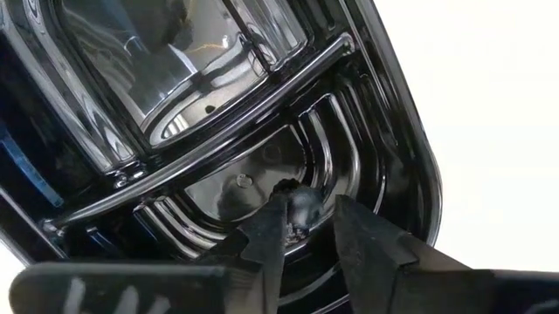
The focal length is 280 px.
1. What's the distance to point (x=528, y=85) from the camera position?
1: 126 millimeters 2: 29 millimeters 3: 14 millimeters 4: 60 millimeters
1: 126 millimeters
2. Checking: how far is point (x=486, y=246) from point (x=460, y=236)? Use millimetres. No need to be exact.
14 millimeters
3. distance camera point (x=545, y=262)
1: 145 millimeters 2: 255 millimeters 3: 450 millimeters 4: 82 millimeters
1: 145 millimeters
4. Say the depth of point (x=521, y=260).
1: 66 millimeters 2: 145 millimeters
2: 145 millimeters
5. Is distance camera to point (x=486, y=246) smaller than 300 millimeters?
1: Yes 2: No
1: Yes
6. Tell me the distance from the viewpoint to point (x=460, y=236).
1: 243 millimeters 2: 145 millimeters
2: 145 millimeters
7. Tell me how far into the scene point (x=490, y=116) sits, measured from the camera.
1: 43 millimeters 2: 74 millimeters 3: 130 millimeters 4: 25 millimeters
3: 130 millimeters
